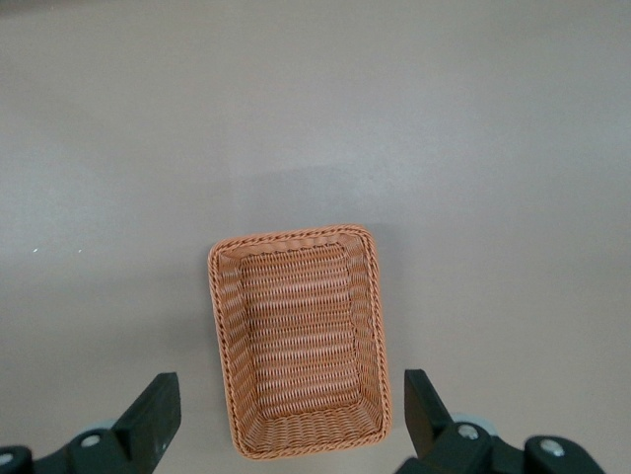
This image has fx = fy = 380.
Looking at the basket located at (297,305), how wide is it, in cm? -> My estimate is 24.1 centimeters.
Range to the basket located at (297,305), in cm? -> It's 61.3 centimeters away.
